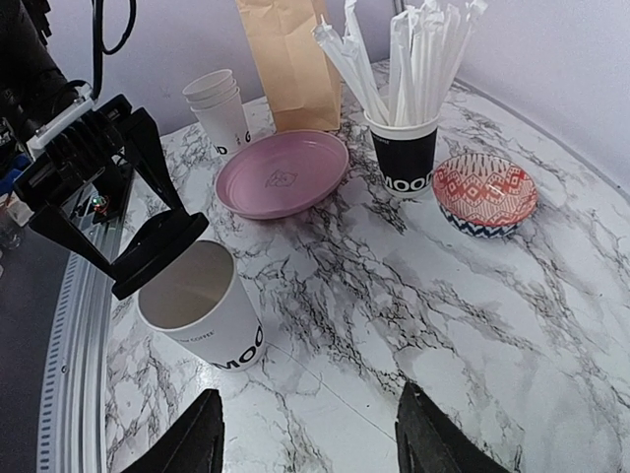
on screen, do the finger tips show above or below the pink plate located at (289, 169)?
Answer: Below.
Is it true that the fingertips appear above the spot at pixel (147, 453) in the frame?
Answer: Yes.
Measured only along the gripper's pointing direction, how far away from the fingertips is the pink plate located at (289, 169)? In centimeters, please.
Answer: 43.4 centimeters.
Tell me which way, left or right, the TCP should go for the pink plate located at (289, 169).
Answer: Left.
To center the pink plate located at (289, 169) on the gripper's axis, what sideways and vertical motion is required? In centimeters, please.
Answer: 2.4 centimeters left and 4.6 centimeters down.
